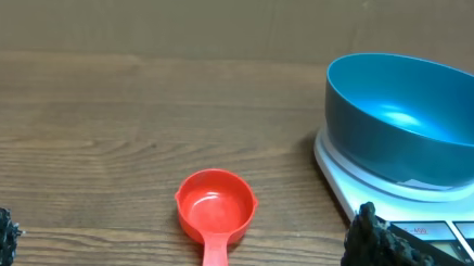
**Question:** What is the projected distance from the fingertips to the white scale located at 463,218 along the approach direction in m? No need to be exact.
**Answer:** 0.15 meters in the pointing direction.

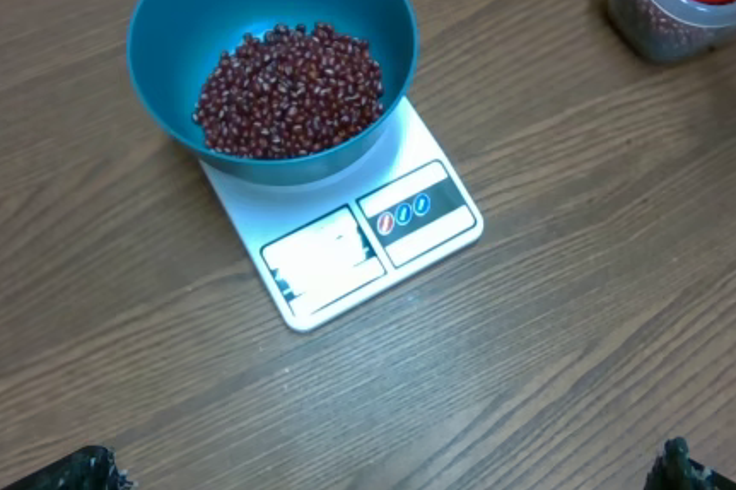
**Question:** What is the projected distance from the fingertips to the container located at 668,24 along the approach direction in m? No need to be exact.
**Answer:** 0.37 meters in the pointing direction.

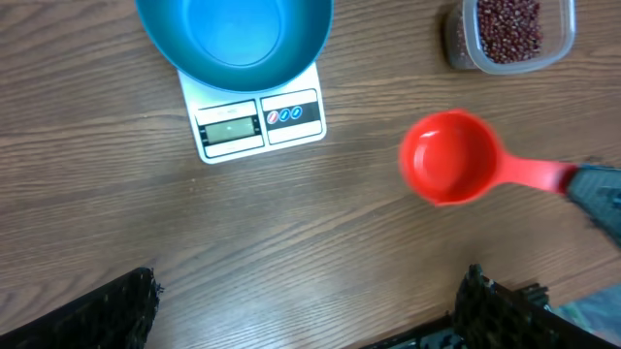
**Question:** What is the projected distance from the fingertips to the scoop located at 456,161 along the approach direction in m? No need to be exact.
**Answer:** 0.13 meters in the pointing direction.

